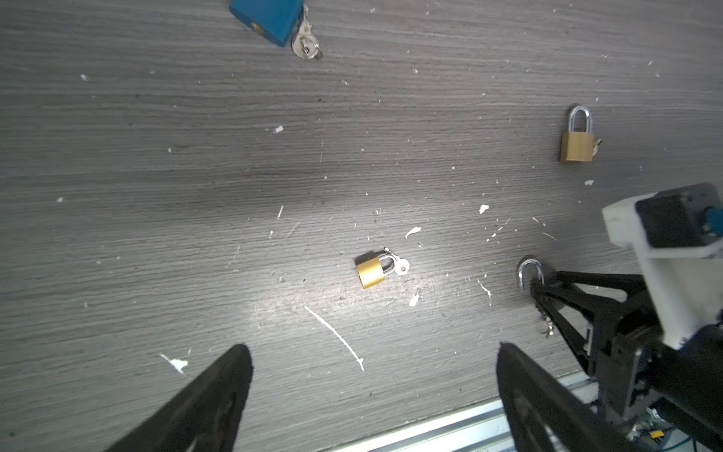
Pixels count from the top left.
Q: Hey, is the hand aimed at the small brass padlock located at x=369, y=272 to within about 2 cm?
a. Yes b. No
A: b
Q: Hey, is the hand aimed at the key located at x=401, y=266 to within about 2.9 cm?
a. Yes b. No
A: b
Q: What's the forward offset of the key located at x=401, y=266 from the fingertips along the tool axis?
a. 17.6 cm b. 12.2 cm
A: b
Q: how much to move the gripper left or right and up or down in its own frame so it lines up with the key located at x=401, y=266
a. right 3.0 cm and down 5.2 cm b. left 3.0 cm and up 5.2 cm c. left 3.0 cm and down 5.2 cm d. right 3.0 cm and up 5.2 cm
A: a
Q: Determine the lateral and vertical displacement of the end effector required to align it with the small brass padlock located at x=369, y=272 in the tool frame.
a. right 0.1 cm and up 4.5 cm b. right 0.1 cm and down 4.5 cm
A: b
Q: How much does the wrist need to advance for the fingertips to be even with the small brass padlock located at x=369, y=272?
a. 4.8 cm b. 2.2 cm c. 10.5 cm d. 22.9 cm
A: c
